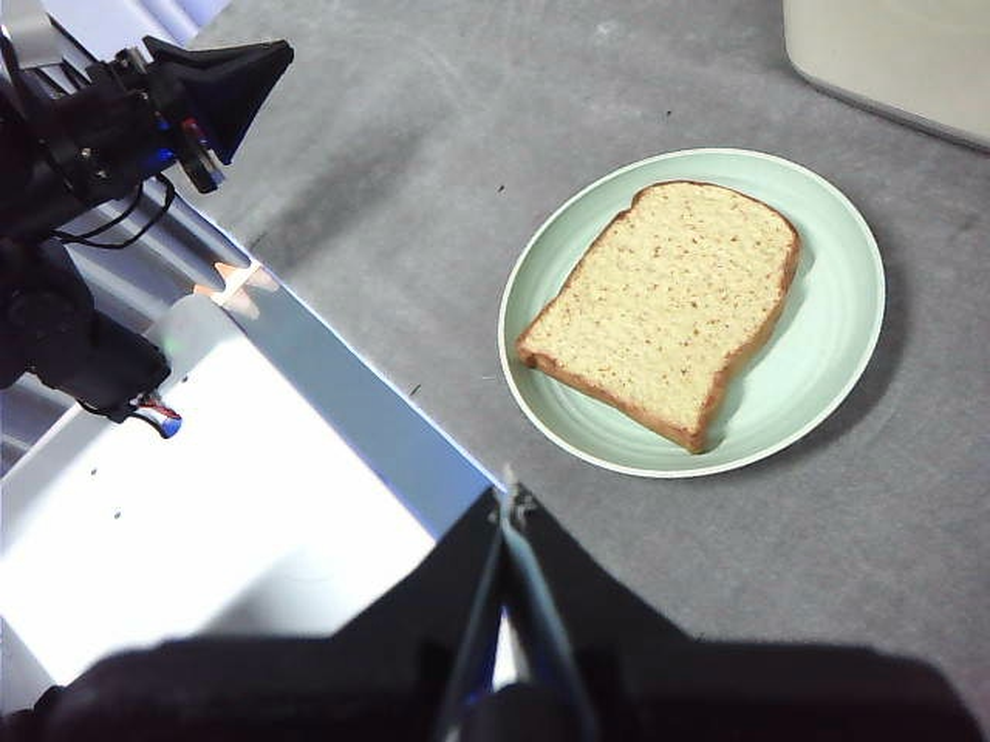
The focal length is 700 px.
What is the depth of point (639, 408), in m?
0.350
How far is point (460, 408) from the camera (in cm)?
41.9
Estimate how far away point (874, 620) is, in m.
0.294
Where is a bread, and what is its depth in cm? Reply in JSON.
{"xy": [675, 294], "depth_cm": 37.3}
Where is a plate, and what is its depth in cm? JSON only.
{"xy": [792, 385], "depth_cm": 34.7}
